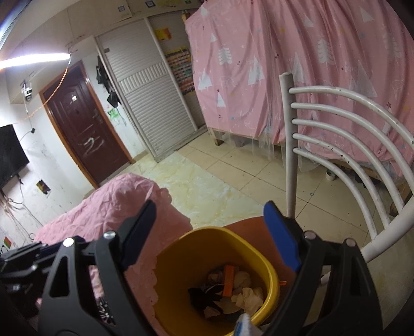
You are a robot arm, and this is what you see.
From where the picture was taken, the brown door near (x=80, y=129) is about 1880mm away.
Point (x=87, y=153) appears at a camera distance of 2043mm.
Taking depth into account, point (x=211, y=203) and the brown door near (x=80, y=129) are 2340mm apart.
